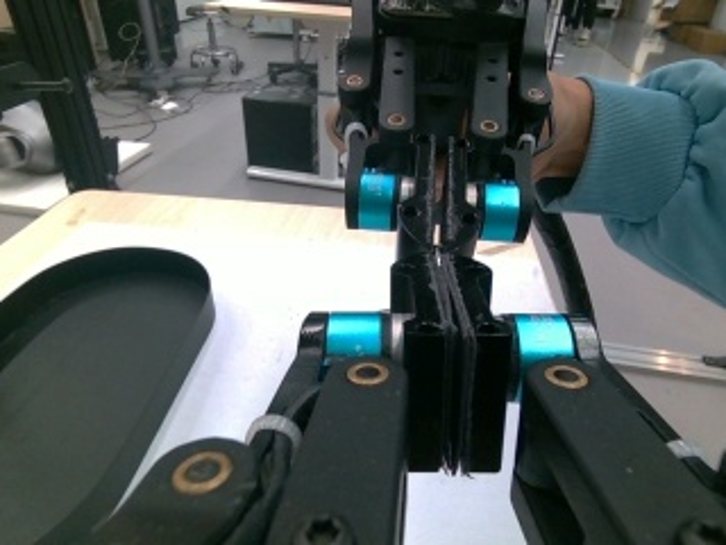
Need depth of the surface at [139, 103] from the camera. I need it in m. Answer: 2.98
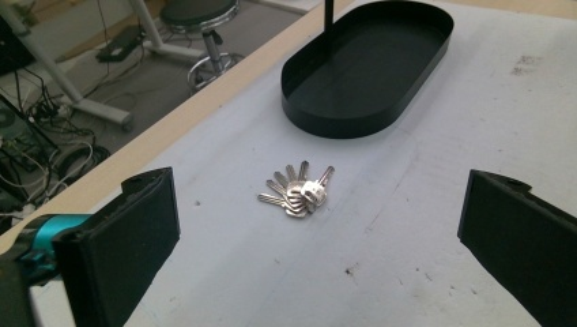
Need depth of the surface at [233, 136] from the camera. I need it in m. Answer: 0.35
